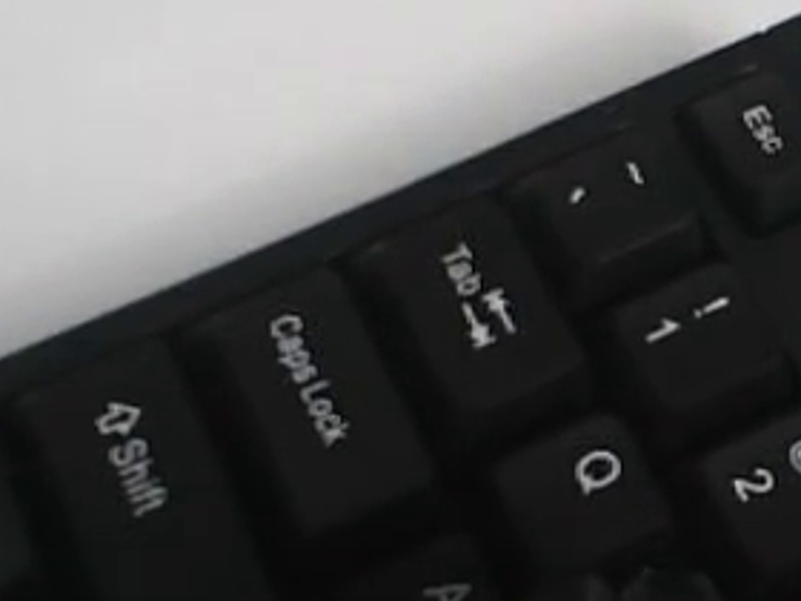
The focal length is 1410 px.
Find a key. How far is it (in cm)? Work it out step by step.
Position in the image: (181, 590)
Opposite edges: (83, 560), (231, 498)
Size in the image = √((231 - 83)² + (560 - 498)²) = 160 px
True size ≈ 1.5 cm
Distance = focal length × true size / size in the image = 1410 × 1.5 / 160 = 13.2 cm
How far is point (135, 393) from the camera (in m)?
0.145
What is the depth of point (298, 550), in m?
0.139
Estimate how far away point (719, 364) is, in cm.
14.7
